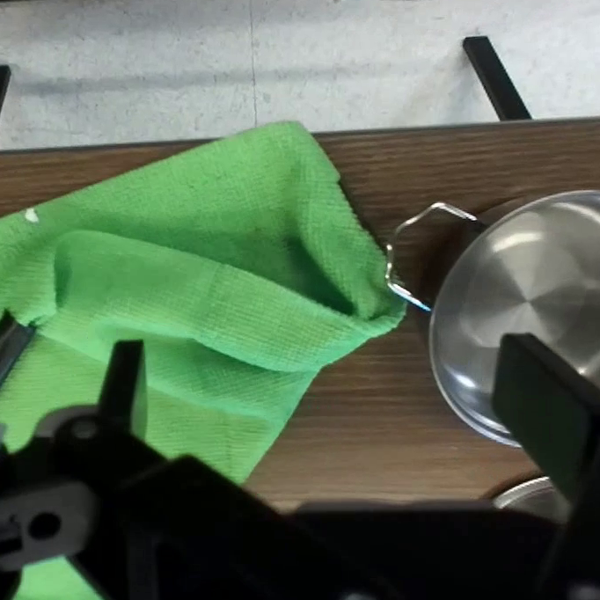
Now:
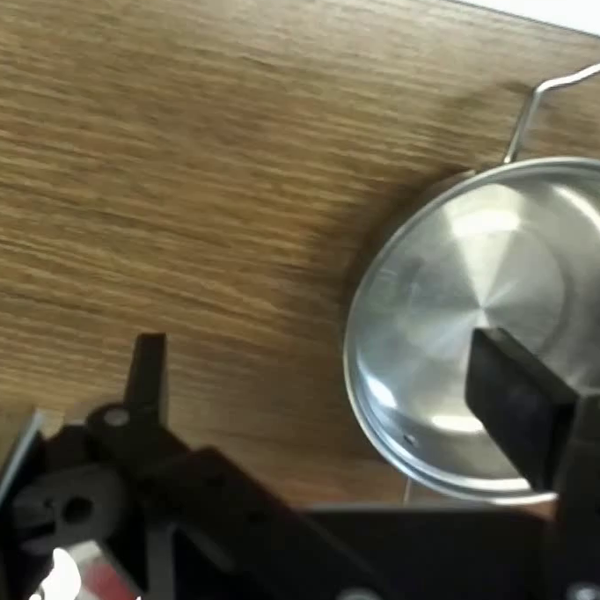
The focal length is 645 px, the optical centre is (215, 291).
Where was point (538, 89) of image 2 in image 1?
out of view
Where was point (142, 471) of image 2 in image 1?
on the gripper
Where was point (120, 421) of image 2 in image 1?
on the gripper
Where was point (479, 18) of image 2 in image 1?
out of view
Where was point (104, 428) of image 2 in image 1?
on the gripper
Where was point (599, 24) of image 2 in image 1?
out of view
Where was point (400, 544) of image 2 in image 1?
on the gripper
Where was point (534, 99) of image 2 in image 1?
out of view
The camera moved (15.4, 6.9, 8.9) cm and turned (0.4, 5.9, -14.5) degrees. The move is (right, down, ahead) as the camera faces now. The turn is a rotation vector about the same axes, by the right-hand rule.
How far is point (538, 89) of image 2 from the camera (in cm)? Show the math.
Same point in image 1: out of view, so can't triangulate
Depth by eye ≈ 18.1 cm
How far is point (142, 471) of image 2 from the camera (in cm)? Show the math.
Same point in image 1: it moves with the camera, so can't triangulate
Depth by eye ≈ 9.7 cm
